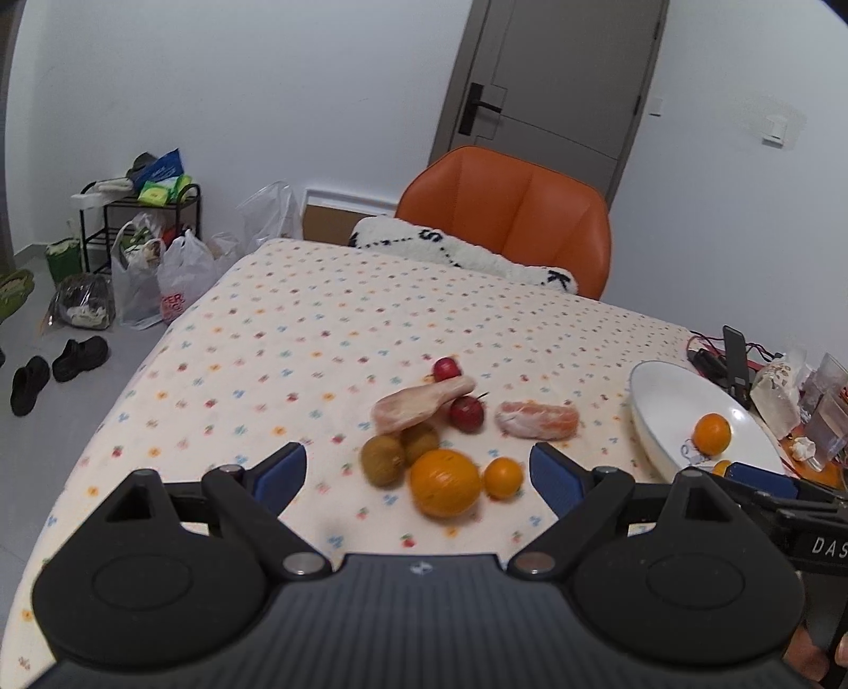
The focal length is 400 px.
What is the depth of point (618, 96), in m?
1.334
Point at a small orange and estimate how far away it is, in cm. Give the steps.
Position in the image: (443, 477)
Edges: (411, 490), (479, 474)
Apparent size = √((479 - 411)² + (490 - 474)²) = 70 px
Real size ≈ 3.7 cm
Distance = focal length × real size / apparent size = 400 × 3.7 / 70 = 21.1 cm
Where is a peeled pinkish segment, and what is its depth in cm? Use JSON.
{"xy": [404, 407], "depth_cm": 22.1}
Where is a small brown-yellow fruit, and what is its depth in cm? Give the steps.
Position in the image: (381, 455)
Edges: (375, 436), (391, 483)
Apparent size = √((391 - 375)² + (483 - 436)²) = 50 px
Real size ≈ 2.8 cm
Distance = focal length × real size / apparent size = 400 × 2.8 / 50 = 22.4 cm
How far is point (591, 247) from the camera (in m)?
0.734
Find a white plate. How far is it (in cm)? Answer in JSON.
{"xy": [669, 398], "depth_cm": 34.6}
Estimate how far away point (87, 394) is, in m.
0.995
